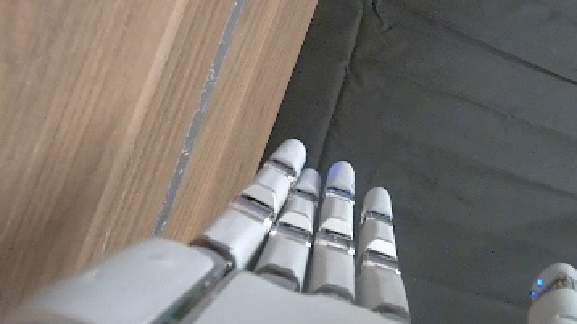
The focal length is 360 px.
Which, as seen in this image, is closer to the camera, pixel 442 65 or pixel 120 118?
pixel 120 118

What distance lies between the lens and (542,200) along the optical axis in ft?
1.791

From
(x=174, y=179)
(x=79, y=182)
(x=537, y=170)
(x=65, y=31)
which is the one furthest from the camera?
(x=537, y=170)

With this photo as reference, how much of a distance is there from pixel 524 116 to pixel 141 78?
1.909ft

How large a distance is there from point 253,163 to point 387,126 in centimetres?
22.5

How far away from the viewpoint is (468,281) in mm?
552

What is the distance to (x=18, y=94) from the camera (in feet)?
0.582

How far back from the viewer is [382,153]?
59.0cm

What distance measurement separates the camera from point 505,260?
1.791 feet

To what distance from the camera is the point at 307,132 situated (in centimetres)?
60.7

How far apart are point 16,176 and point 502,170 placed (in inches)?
24.00

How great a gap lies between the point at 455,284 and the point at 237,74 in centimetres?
45.7

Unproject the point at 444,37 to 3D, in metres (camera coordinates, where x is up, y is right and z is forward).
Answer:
(0.192, 0.262, 0.592)

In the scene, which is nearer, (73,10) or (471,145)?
(73,10)

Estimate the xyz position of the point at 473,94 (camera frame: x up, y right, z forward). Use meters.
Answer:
(0.108, 0.313, 0.578)

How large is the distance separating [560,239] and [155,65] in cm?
64.1

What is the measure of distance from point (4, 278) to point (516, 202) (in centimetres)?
63.4

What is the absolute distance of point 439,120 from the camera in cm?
58.2

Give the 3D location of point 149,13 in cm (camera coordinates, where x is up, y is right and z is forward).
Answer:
(7.6, -7.6, 24.0)

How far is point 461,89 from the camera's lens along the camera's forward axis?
58.1cm

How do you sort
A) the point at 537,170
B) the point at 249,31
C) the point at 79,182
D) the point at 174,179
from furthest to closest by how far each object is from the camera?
the point at 537,170, the point at 249,31, the point at 174,179, the point at 79,182

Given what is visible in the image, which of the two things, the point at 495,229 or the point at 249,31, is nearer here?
the point at 249,31

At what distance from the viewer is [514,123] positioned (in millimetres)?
564
